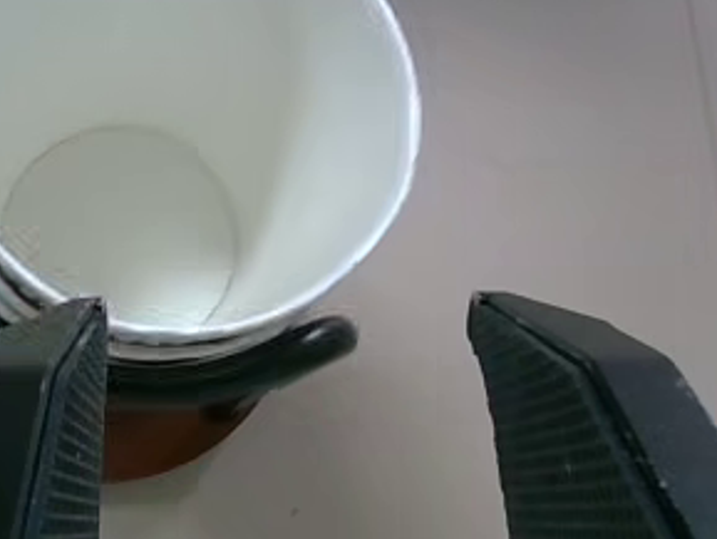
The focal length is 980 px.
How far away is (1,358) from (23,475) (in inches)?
0.57

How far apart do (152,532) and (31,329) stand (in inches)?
6.06

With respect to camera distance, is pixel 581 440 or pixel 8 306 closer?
pixel 581 440

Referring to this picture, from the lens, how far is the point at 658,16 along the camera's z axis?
32.8cm

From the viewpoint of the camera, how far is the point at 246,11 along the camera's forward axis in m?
0.197

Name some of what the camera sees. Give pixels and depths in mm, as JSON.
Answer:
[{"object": "top cup", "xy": [162, 125], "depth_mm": 247}]

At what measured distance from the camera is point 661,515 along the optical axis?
0.225 feet

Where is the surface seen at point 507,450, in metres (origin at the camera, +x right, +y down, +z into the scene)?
(0.014, 0.017, 0.097)

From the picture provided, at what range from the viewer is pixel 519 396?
0.092 meters

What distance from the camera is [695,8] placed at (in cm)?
33.4

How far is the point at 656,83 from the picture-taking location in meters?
0.320

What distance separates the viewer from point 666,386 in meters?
0.079

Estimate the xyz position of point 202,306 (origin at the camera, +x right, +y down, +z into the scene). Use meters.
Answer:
(-0.039, 0.009, 0.242)

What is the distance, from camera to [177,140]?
0.252 meters

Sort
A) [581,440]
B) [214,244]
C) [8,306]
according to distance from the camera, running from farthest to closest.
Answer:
[214,244]
[8,306]
[581,440]

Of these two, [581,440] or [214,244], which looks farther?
[214,244]

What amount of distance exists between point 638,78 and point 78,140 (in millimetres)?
175

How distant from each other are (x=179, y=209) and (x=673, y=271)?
0.145 meters
